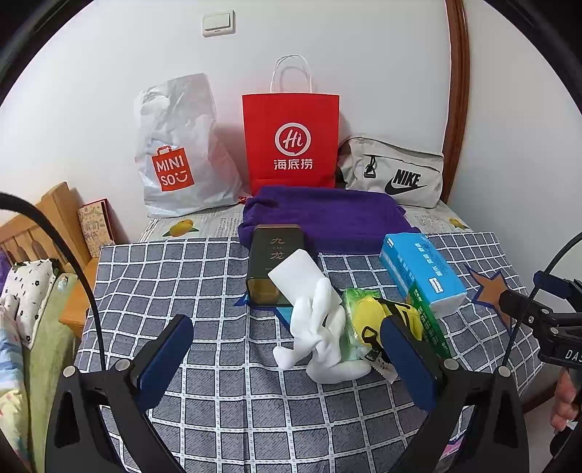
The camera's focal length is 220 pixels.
Between the spot at pixel x=439, y=137 and the spot at pixel x=162, y=231, the one that lies farther from the camera is the spot at pixel x=439, y=137.
Between the spot at pixel x=296, y=178 and the spot at pixel x=185, y=183, the one that lies farther from the camera is the spot at pixel x=296, y=178.
Along the camera's viewing axis, the spot at pixel x=329, y=197 is 0.549 m out.
The direct distance between the spot at pixel x=188, y=223 and the spot at pixel x=185, y=183 works out to 0.097 m.
The spot at pixel x=296, y=178 and the spot at pixel x=329, y=197 sit about 0.097 m from each other.
From the lens, the spot at pixel x=229, y=68 is about 0.441 m away.
The spot at pixel x=188, y=223 lies at roughly 0.485 m from the camera.
